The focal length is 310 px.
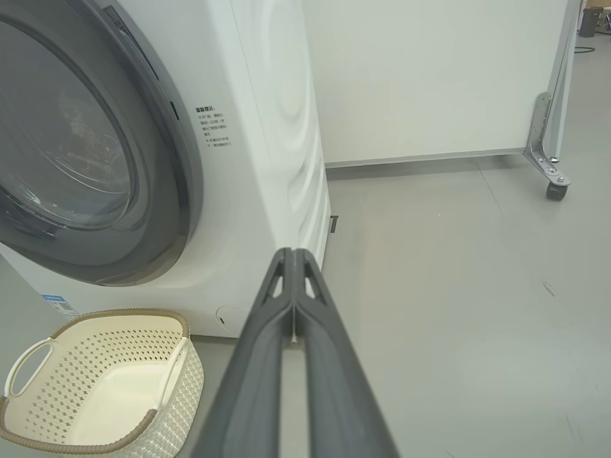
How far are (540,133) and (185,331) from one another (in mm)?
1009

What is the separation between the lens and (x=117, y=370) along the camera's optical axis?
592mm

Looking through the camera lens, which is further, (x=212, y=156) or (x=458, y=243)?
(x=458, y=243)

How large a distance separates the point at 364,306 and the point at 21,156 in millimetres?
640

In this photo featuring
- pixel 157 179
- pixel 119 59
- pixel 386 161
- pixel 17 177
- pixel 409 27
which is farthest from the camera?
pixel 386 161

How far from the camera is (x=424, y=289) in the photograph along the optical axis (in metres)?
0.668

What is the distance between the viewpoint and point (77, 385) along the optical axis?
21.15 inches

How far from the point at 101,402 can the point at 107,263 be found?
0.311 metres

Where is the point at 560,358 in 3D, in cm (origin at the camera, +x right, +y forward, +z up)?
(40.5, 52.0, -20.6)

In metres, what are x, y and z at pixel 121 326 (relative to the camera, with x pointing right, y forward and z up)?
(-0.339, 0.548, -0.181)

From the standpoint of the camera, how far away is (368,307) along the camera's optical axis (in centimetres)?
64.8

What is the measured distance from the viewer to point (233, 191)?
0.374 m

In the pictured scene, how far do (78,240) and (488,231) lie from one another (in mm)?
839

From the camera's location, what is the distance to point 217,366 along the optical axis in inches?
22.81

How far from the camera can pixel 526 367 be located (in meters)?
0.518

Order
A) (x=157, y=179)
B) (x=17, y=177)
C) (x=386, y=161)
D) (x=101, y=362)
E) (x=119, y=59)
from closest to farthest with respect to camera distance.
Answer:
(x=119, y=59)
(x=157, y=179)
(x=17, y=177)
(x=101, y=362)
(x=386, y=161)

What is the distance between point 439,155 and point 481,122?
131 mm

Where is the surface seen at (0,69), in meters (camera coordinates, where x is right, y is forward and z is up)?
(-0.371, 0.336, 0.195)

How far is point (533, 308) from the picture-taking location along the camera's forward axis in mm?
599

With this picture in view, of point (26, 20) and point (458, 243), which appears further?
point (458, 243)

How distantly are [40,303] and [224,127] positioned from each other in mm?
846

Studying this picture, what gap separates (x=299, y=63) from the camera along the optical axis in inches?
21.63

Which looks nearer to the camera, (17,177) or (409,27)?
(17,177)
